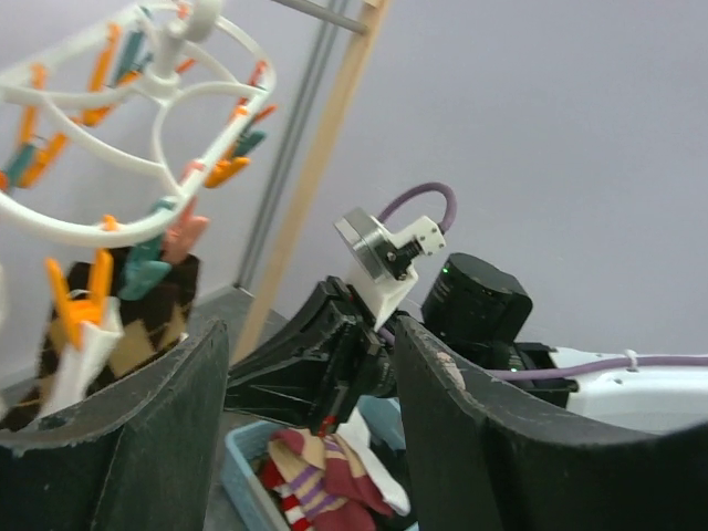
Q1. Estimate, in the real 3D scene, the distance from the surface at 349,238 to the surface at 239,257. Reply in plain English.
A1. From the surface at 349,238 to the surface at 239,257 it is 74.8 cm.

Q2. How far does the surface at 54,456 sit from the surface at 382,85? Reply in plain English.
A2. The surface at 382,85 and the surface at 54,456 are 87.0 cm apart.

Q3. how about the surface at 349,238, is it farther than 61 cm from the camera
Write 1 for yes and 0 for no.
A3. 0

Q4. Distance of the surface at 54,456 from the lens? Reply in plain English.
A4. The surface at 54,456 lies at roughly 4.7 cm from the camera.

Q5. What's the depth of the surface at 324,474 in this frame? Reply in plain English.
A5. The surface at 324,474 appears at a camera distance of 57.6 cm.

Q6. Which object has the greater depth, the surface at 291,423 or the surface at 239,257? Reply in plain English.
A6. Of the surface at 291,423 and the surface at 239,257, the one sitting further away is the surface at 239,257.

